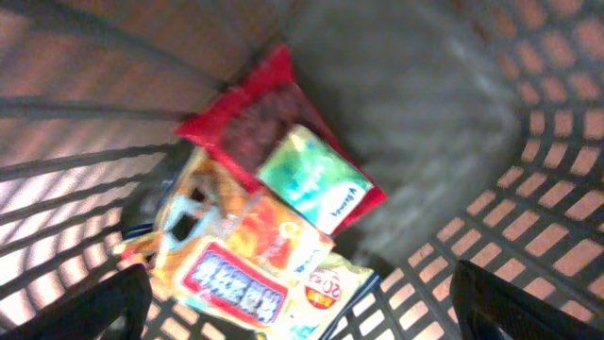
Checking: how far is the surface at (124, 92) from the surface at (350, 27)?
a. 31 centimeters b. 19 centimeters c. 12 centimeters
b. 19 centimeters
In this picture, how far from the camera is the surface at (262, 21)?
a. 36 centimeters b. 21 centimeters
b. 21 centimeters
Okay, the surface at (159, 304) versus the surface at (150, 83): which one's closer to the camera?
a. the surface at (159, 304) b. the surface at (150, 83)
b. the surface at (150, 83)
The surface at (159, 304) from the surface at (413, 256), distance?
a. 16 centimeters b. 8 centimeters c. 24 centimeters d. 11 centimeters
c. 24 centimeters
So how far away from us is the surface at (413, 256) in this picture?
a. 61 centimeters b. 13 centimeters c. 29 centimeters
c. 29 centimeters
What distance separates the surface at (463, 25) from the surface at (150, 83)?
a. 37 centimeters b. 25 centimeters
b. 25 centimeters
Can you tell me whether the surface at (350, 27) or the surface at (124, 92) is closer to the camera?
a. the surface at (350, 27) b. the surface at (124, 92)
b. the surface at (124, 92)
